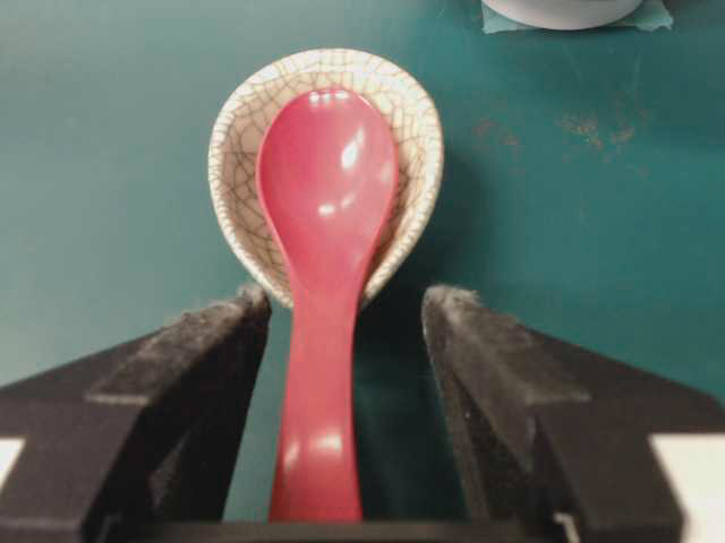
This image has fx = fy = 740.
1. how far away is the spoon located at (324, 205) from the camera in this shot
approx. 19.3 centimeters
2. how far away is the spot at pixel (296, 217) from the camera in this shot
approx. 18.9 centimeters
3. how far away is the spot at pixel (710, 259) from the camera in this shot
approx. 19.6 centimeters
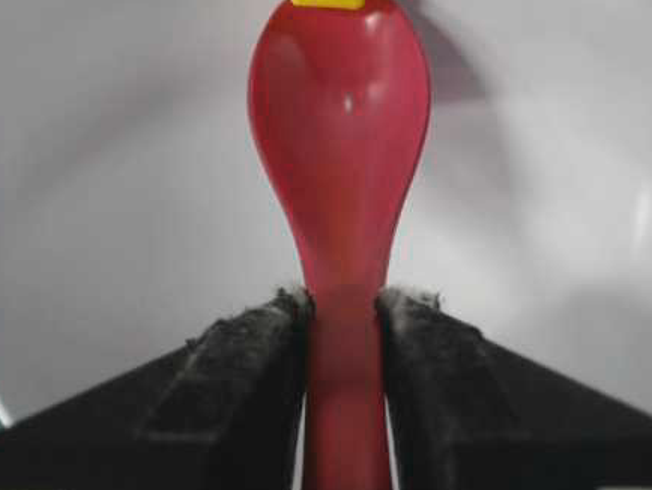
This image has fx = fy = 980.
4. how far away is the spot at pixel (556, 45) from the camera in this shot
approx. 19.8 centimeters
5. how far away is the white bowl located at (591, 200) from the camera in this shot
approx. 20.2 centimeters
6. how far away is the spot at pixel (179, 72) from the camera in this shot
approx. 22.3 centimeters
